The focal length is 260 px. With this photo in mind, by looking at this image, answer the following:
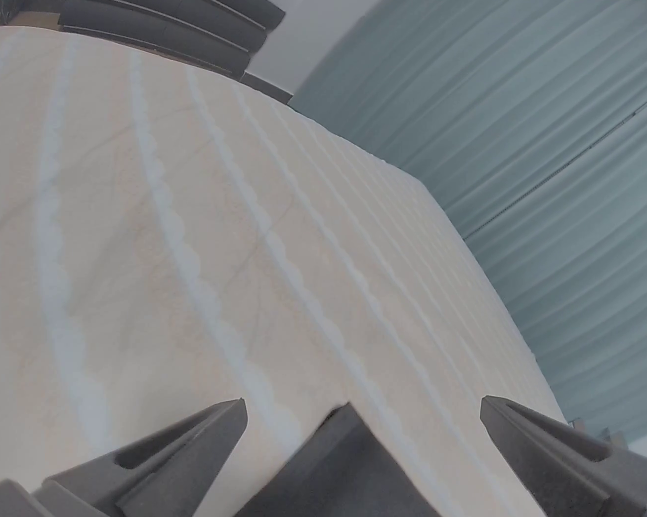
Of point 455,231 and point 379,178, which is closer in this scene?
point 379,178

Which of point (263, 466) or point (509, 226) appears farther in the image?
point (509, 226)

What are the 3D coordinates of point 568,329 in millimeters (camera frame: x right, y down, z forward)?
(1231, 343, 910)

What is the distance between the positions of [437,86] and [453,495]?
1.709m

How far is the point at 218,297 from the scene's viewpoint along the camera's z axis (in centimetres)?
15.2

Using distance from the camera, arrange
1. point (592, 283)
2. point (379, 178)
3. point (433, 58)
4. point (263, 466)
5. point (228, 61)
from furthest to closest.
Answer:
1. point (228, 61)
2. point (433, 58)
3. point (592, 283)
4. point (379, 178)
5. point (263, 466)

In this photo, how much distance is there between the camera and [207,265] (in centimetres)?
16.1

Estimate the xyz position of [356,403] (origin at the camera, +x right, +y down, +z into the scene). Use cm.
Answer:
(2.1, 10.3, 16.6)

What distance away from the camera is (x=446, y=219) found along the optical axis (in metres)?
0.957

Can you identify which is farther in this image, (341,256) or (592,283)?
(592,283)

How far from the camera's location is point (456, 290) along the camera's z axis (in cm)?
48.8

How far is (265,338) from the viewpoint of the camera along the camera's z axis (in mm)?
156

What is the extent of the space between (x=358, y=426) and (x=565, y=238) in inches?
54.53

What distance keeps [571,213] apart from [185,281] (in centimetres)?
147.5

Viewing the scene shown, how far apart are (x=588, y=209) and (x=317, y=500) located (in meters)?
1.497

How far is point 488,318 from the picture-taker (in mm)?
552

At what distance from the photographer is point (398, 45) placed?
134.2 centimetres

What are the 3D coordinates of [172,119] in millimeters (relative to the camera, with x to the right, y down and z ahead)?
(-149, -134, 219)

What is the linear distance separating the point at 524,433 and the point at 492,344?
0.518 m

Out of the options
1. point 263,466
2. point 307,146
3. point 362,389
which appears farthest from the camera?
point 307,146

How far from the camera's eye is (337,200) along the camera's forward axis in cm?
34.8

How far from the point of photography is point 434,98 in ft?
4.126

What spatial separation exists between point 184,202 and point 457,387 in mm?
340
